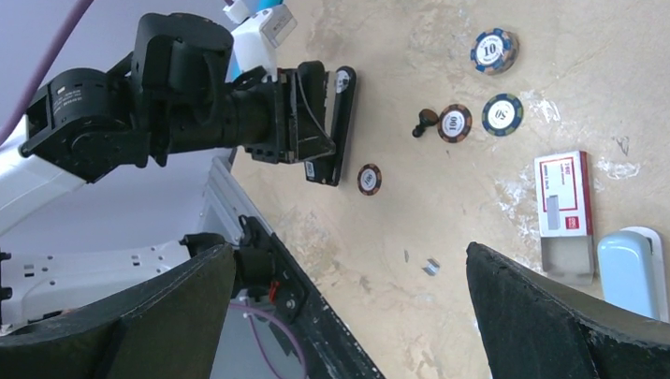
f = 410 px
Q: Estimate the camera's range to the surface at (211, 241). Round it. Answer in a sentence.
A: The depth is 23 inches.
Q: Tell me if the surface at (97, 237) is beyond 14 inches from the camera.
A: Yes
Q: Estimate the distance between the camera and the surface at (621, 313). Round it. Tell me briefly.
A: Looks like 3 inches.
